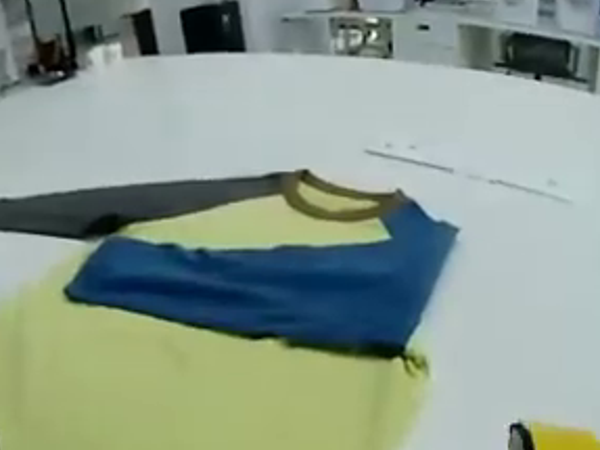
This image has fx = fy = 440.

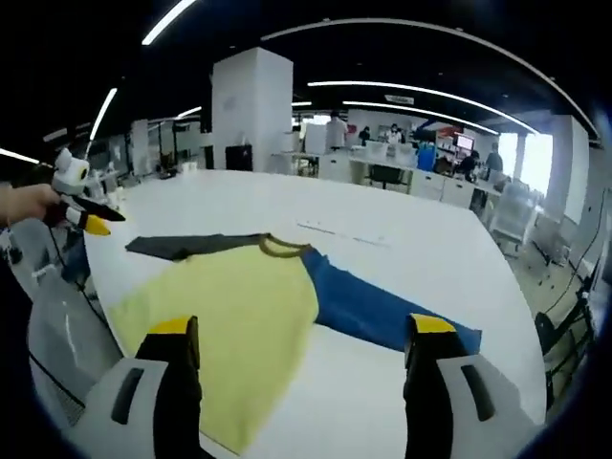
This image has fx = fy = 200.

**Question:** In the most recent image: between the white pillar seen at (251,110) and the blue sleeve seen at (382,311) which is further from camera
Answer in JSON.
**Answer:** {"answer": "white pillar"}

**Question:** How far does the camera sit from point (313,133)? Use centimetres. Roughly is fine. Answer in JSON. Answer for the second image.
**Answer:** {"answer_cm": 240}

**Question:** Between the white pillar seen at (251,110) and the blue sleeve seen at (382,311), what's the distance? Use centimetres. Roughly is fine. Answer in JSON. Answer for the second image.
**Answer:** {"answer_cm": 311}

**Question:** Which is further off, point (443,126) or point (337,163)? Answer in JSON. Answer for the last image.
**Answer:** {"answer": "point (443,126)"}

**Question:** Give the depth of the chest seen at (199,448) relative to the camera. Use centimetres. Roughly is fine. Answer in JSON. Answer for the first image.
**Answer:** {"answer_cm": 24}

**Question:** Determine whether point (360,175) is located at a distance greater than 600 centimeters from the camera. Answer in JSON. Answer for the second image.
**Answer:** {"answer": false}

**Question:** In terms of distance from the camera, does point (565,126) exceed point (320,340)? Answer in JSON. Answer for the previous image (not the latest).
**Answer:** {"answer": true}

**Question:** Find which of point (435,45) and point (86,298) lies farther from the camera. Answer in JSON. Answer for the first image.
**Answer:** {"answer": "point (435,45)"}

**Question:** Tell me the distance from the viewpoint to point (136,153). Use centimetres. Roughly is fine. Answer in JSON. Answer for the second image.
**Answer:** {"answer_cm": 389}

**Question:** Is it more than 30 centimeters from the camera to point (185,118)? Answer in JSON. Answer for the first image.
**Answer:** {"answer": true}

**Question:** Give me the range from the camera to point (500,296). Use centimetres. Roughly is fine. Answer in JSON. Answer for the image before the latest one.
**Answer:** {"answer_cm": 33}

